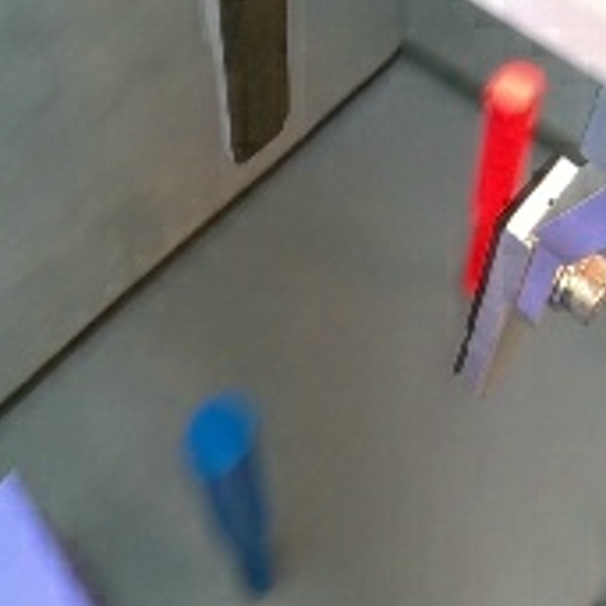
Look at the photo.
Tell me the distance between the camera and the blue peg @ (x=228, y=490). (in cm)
17.6 cm

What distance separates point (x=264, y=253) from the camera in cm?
35.4 cm

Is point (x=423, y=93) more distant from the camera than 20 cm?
yes

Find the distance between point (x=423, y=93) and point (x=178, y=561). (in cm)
31.0 cm

